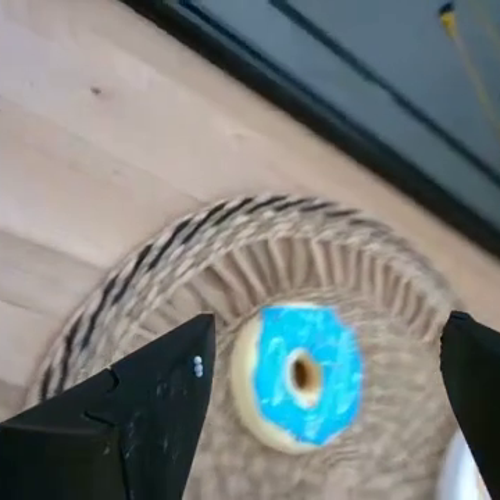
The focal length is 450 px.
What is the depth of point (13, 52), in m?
0.218
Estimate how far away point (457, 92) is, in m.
2.089
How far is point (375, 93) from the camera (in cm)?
173.7
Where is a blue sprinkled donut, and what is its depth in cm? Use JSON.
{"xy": [297, 365], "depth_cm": 23.8}
